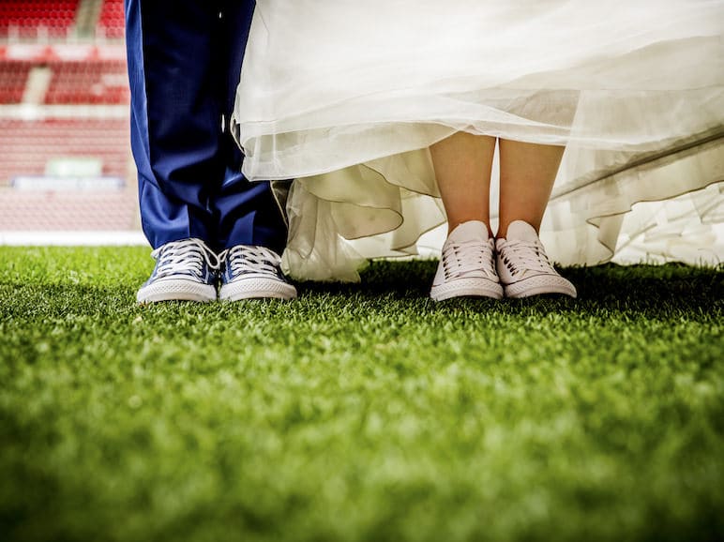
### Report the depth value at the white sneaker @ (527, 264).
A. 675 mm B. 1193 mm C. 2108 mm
B.

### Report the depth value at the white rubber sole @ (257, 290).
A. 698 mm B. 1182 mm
B.

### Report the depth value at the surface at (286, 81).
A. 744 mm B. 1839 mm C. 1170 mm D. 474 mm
C.

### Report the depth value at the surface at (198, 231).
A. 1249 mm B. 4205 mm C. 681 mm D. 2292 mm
A.

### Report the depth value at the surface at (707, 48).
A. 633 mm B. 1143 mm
B.

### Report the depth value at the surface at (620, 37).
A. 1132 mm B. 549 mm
A.

